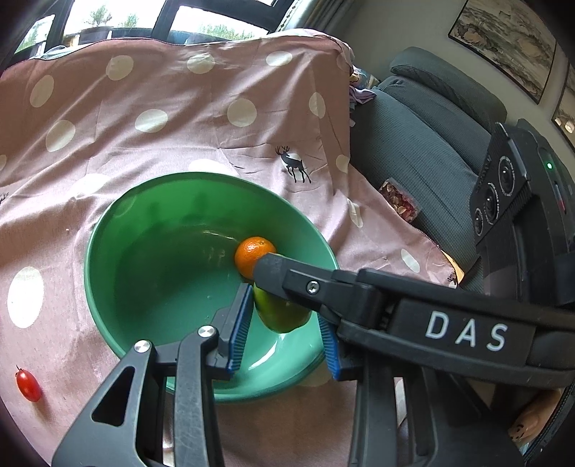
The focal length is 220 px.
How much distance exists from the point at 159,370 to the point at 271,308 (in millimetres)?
65

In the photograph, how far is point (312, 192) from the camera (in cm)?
45.0

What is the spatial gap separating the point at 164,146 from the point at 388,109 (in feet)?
2.274

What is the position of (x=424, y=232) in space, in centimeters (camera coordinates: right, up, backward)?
(37.1, 0.8, -51.7)

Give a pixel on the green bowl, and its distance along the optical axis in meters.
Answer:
[161, 258], 0.197 meters

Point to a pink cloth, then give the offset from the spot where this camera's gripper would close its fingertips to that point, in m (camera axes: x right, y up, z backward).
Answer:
(179,125), offset (-0.216, 0.252, -0.230)

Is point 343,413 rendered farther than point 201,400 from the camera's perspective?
Yes

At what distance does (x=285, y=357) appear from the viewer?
0.162 meters

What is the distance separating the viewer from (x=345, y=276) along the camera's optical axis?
0.074 meters

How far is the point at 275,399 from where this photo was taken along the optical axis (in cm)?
15.3

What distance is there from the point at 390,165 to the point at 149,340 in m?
0.651

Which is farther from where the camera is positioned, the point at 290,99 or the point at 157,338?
the point at 290,99

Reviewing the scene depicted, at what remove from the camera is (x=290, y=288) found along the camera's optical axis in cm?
8.8

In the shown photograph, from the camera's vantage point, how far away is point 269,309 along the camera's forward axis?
0.364 feet

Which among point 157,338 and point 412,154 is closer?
point 157,338

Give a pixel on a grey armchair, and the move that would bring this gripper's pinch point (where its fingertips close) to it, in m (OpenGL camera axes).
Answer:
(431, 143), offset (0.461, 0.331, -0.428)

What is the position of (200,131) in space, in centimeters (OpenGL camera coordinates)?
(-17.7, 21.0, -38.5)

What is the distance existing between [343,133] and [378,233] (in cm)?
29.1

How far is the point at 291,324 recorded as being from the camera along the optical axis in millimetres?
113

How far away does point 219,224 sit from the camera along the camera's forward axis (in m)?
0.247

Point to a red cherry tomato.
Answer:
[27,385]
